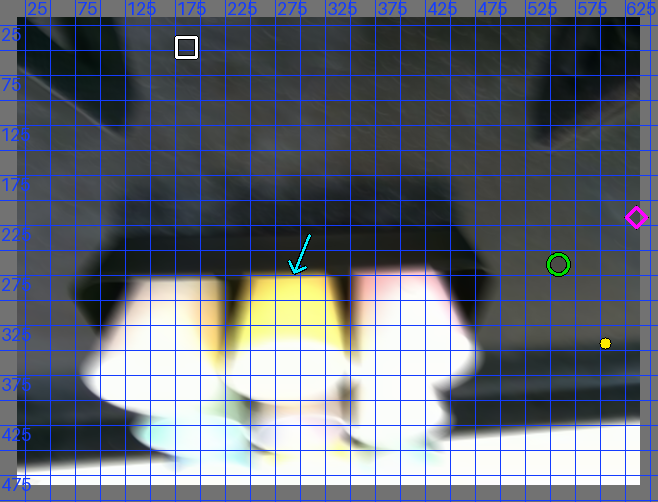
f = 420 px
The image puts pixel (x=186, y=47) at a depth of 20 centimetres.
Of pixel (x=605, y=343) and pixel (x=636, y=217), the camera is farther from pixel (x=605, y=343).
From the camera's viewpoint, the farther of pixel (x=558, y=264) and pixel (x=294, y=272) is pixel (x=558, y=264).
